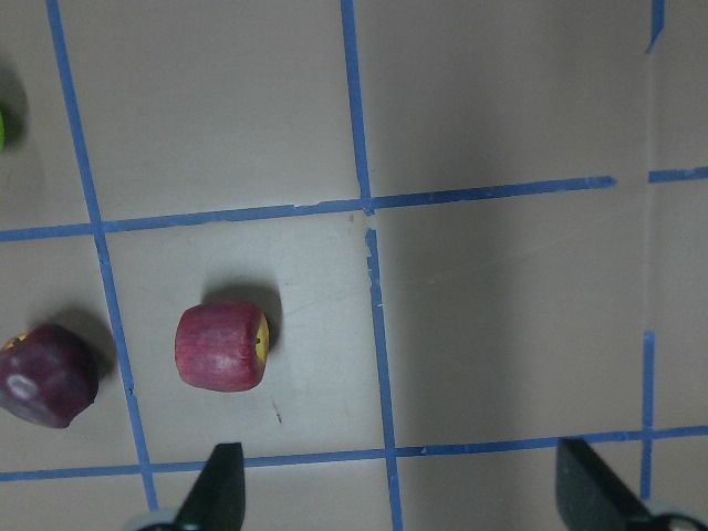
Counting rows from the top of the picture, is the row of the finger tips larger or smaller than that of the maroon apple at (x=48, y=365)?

larger

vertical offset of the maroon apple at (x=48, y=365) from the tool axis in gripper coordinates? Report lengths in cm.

down by 5.6

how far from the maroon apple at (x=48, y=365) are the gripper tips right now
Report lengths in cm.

38.5

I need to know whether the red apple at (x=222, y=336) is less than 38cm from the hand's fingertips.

yes

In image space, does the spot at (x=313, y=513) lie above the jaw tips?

no

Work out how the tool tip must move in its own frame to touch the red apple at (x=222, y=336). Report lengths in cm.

left by 12.1; down by 2.5; forward by 24.5

